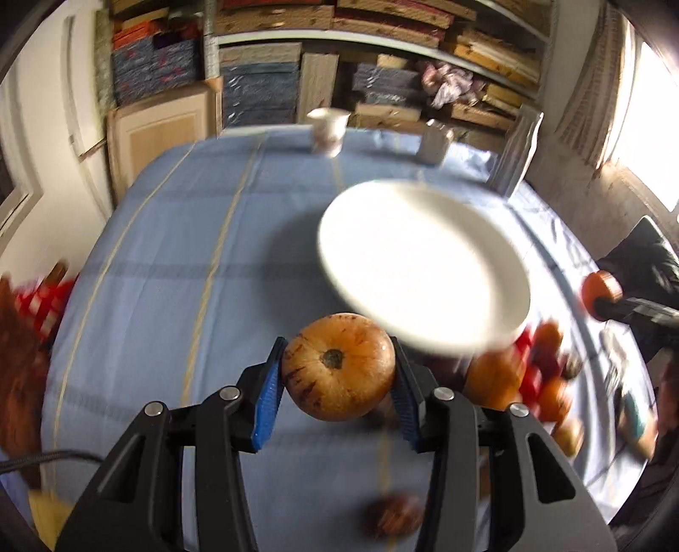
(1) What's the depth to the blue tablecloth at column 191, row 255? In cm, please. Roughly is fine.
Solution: 27 centimetres
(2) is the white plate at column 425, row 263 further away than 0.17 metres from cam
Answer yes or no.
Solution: Yes
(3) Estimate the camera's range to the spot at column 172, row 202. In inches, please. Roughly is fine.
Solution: 13 inches
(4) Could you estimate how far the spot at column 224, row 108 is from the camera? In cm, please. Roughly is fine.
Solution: 101 centimetres
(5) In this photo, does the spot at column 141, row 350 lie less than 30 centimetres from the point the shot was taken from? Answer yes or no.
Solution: Yes
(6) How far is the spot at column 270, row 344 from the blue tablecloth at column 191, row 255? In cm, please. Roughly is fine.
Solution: 15 centimetres
